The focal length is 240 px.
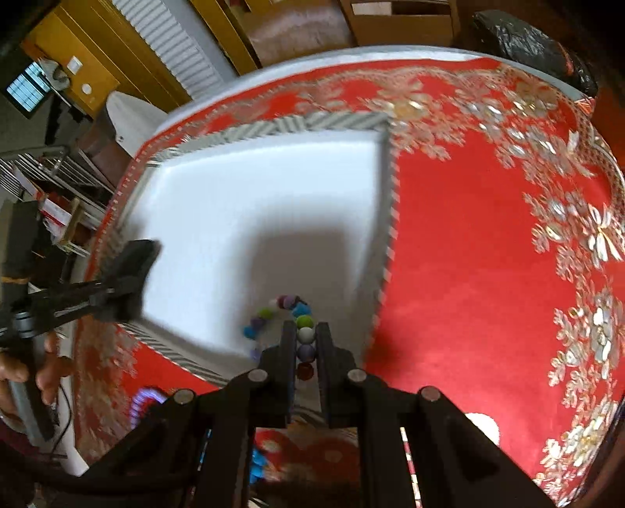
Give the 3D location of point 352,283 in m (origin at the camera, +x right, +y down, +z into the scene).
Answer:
(0.034, 0.011, 0.158)

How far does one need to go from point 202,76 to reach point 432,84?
3.232 ft

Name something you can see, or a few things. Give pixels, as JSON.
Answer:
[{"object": "multicoloured bead bracelet", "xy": [281, 312]}, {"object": "black bag", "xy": [531, 42]}]

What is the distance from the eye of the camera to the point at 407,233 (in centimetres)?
16.0

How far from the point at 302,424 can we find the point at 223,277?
0.434 feet

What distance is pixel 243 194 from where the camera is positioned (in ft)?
0.730

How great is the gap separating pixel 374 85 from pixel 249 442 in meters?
0.357

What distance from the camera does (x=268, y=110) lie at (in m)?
0.279

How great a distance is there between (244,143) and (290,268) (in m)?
0.159

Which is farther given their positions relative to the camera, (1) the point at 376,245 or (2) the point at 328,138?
(2) the point at 328,138

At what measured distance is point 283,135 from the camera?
21.2cm

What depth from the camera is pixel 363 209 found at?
0.573ft

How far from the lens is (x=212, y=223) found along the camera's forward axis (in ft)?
0.731

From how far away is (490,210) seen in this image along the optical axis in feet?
0.464

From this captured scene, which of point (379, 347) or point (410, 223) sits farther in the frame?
point (410, 223)

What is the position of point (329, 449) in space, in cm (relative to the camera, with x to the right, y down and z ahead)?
(1.8, 12.1, 12.4)

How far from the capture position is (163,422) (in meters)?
0.051

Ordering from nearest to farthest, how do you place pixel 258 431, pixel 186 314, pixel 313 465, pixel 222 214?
pixel 313 465 → pixel 258 431 → pixel 186 314 → pixel 222 214
